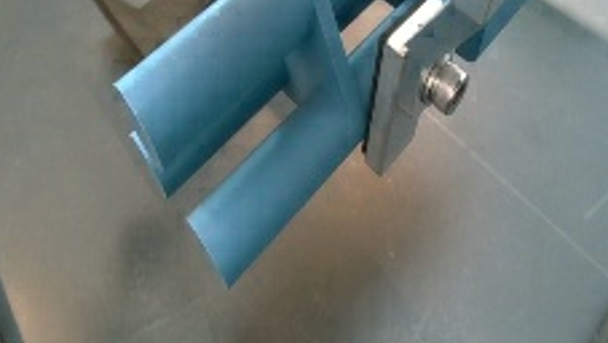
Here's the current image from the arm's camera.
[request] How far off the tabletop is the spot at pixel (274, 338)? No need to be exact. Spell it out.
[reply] zero millimetres
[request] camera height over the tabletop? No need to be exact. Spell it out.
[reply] two hundred five millimetres
